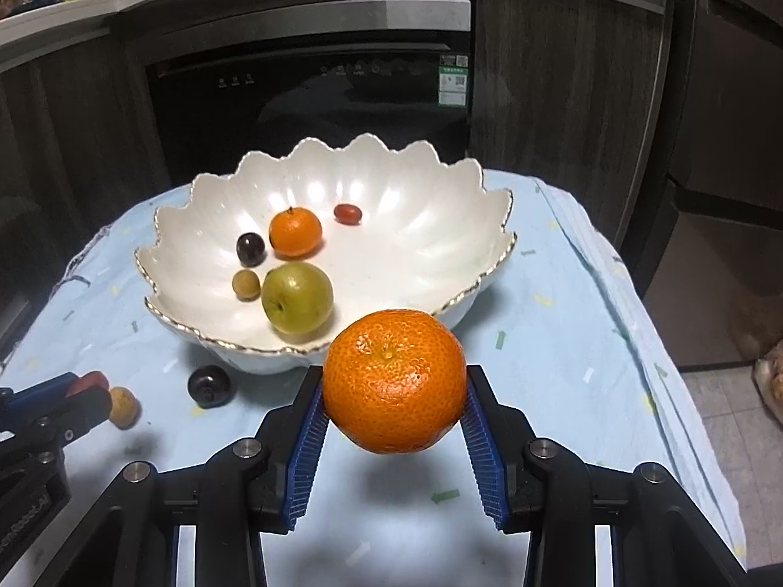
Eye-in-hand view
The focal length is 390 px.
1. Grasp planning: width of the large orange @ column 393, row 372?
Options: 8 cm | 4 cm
4 cm
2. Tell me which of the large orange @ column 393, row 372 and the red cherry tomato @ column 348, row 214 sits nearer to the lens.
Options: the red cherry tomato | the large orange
the large orange
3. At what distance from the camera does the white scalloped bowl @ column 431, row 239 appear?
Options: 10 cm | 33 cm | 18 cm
33 cm
